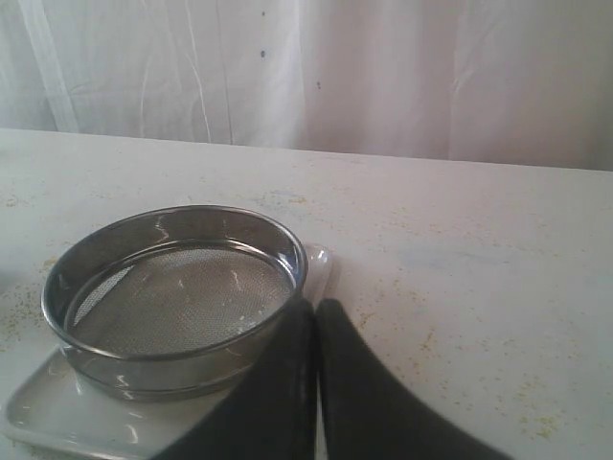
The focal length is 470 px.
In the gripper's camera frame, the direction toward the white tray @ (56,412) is down.
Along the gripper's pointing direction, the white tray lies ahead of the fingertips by 16.0 centimetres.
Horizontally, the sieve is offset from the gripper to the left.
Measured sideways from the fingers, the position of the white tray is 17.2 centimetres left.
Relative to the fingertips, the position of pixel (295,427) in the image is lower.
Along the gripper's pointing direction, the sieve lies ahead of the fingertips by 26.5 centimetres.
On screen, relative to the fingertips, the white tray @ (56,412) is lower.
